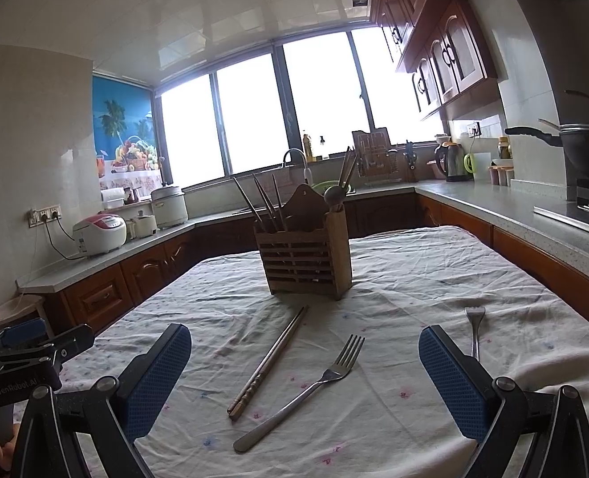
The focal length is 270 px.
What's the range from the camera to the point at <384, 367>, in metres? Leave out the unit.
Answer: 0.245
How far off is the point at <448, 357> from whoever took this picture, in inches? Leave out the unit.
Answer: 3.1
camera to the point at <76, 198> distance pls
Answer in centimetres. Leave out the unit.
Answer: 134.6
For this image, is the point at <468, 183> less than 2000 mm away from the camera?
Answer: yes
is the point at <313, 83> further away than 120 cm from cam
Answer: yes
